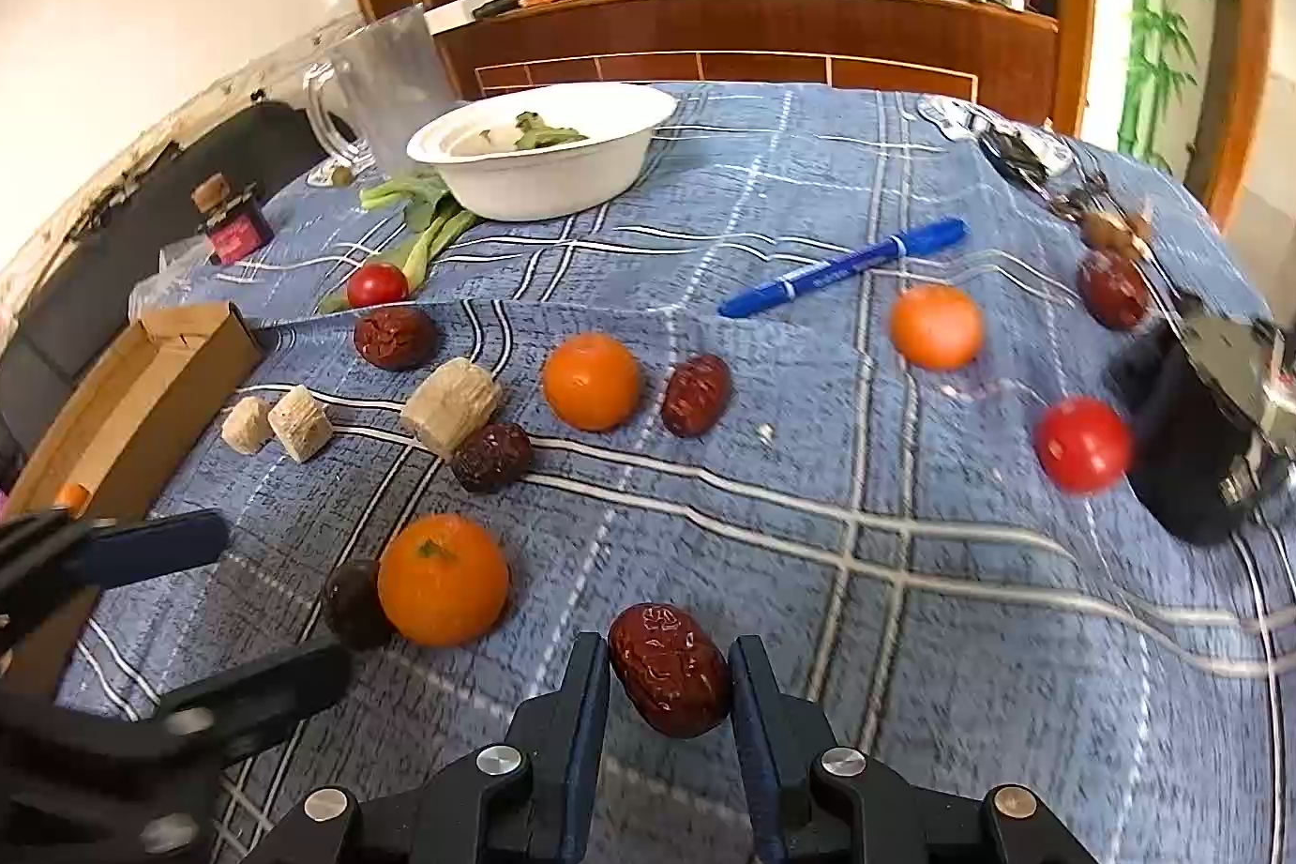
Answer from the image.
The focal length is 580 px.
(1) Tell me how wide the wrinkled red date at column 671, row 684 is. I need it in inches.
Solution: 0.8
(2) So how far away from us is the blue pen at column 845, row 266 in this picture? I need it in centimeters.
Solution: 21.7
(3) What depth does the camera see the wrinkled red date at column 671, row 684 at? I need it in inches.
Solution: 4.3
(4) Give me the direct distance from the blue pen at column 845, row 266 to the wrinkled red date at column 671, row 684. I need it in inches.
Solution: 7.3
